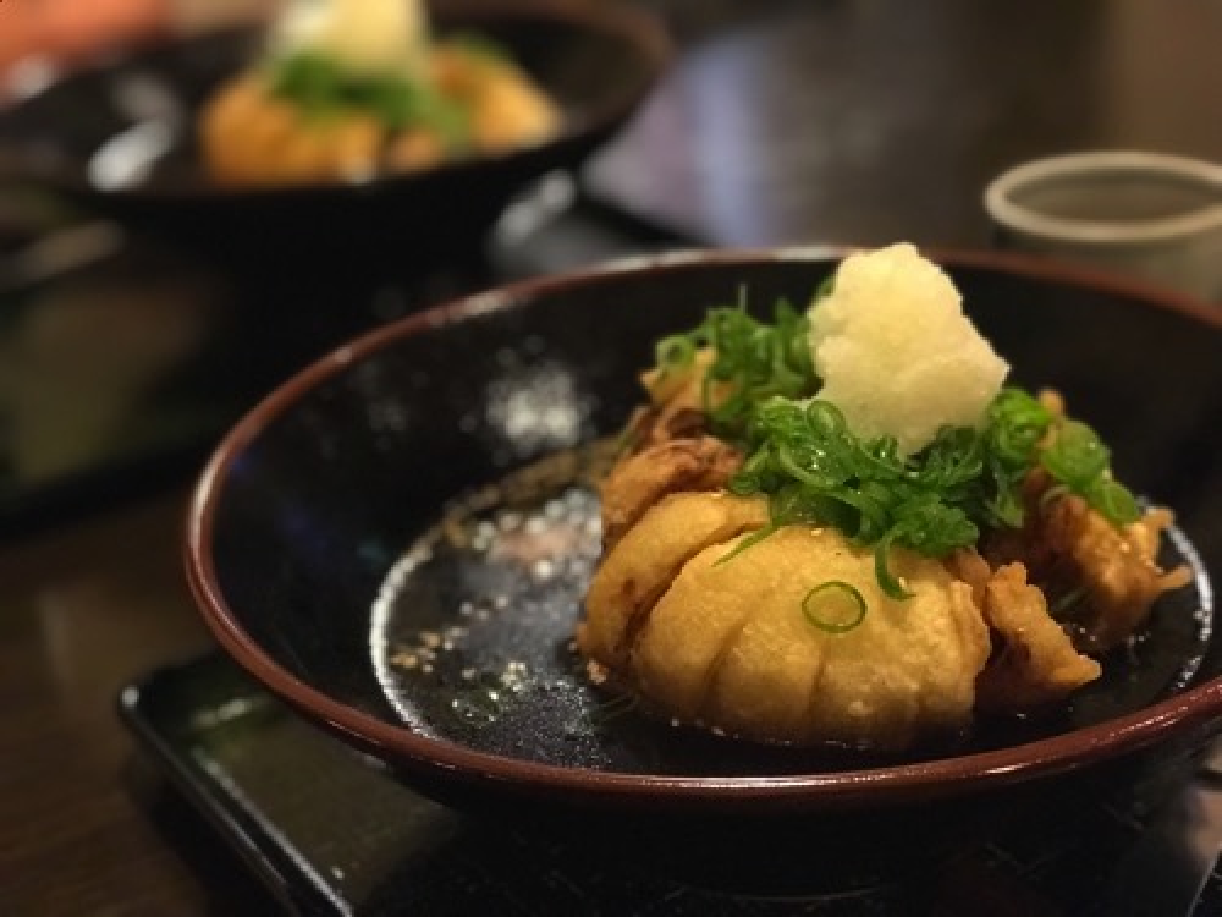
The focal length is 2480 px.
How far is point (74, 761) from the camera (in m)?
0.532
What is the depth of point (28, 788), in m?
0.525
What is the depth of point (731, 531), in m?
0.450
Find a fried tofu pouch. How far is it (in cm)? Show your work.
Pixel: (768, 639)
Opposite edges: (592, 585), (978, 673)
Span in the image = sqrt((978 - 592)^2 + (673 - 585)^2) = 396 px
Actual span ≈ 7.0 cm
Depth = focal length * actual span / span in the image = 2480 * 7.0 / 396 = 43.8 cm
